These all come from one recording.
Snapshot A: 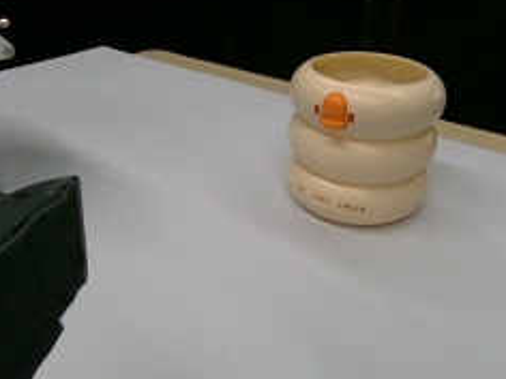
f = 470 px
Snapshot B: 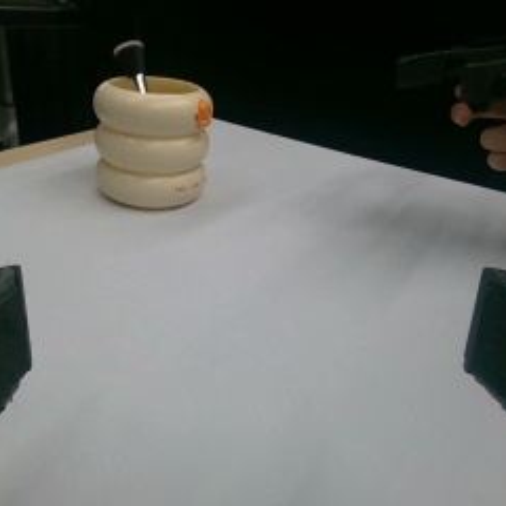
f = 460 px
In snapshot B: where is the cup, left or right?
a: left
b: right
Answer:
a
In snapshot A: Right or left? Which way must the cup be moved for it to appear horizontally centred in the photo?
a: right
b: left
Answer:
b
